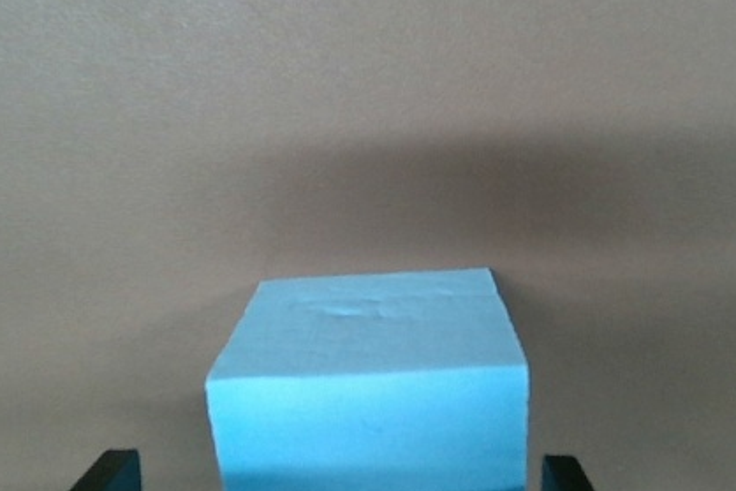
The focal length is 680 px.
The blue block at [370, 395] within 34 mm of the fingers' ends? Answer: No.
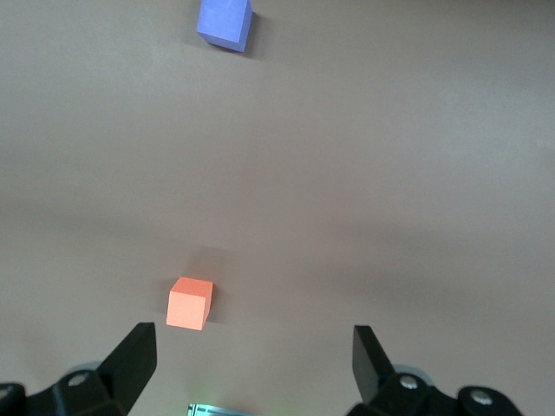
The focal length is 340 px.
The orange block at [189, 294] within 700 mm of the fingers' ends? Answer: Yes.
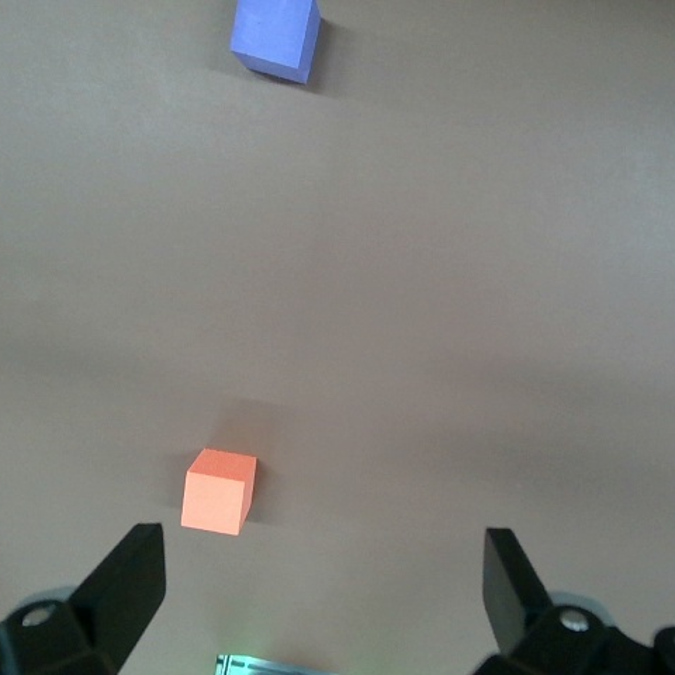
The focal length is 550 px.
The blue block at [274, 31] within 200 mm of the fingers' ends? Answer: No.
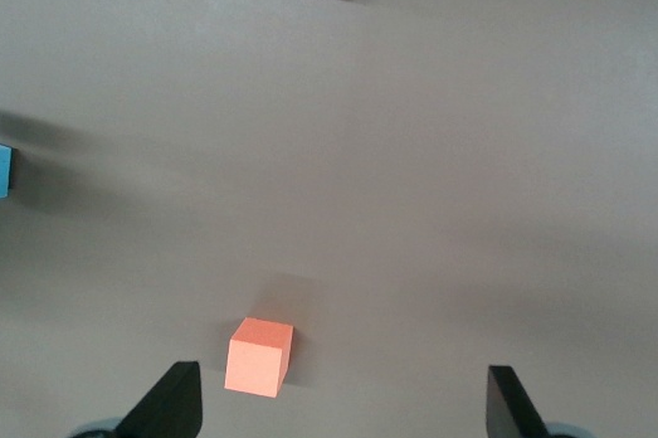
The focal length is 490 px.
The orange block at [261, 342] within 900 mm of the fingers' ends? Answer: Yes.
